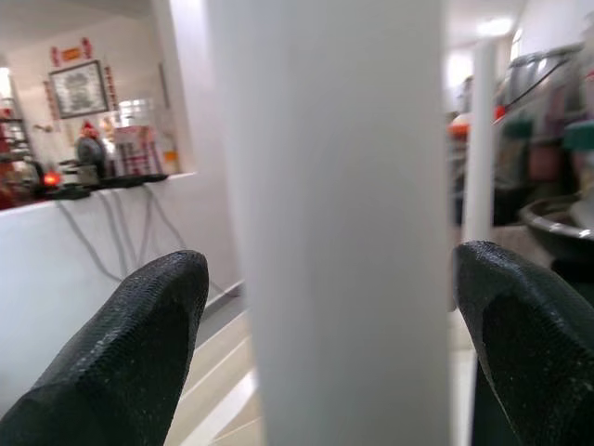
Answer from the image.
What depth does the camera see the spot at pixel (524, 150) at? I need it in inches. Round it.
38 inches.

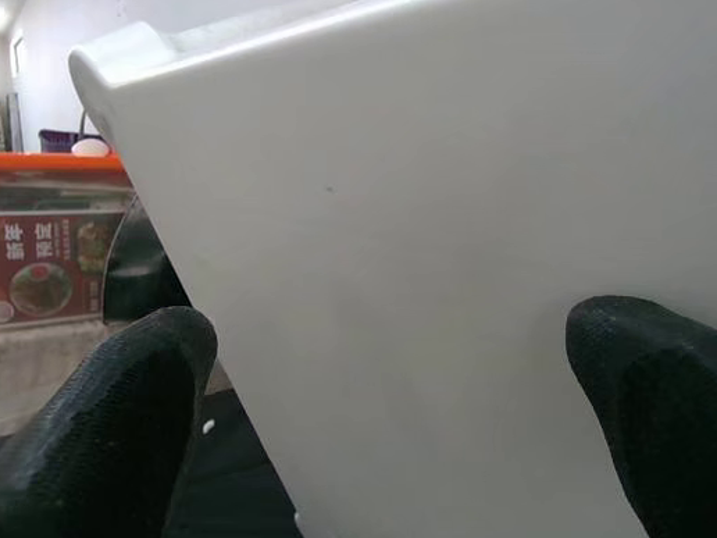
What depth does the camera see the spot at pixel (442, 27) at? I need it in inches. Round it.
4 inches.

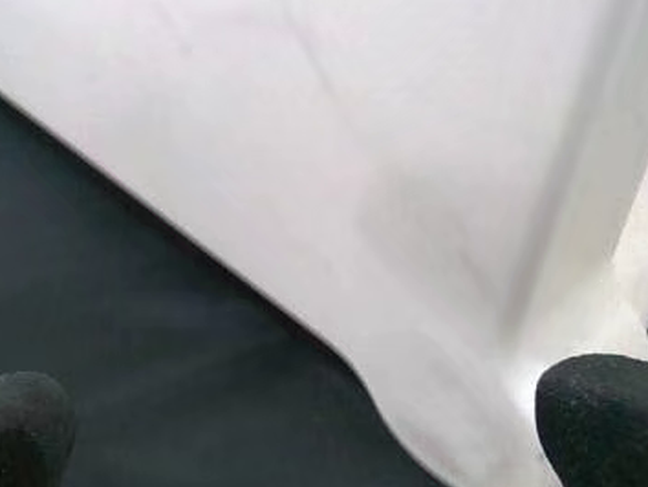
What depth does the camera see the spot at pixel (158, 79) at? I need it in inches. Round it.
9 inches.

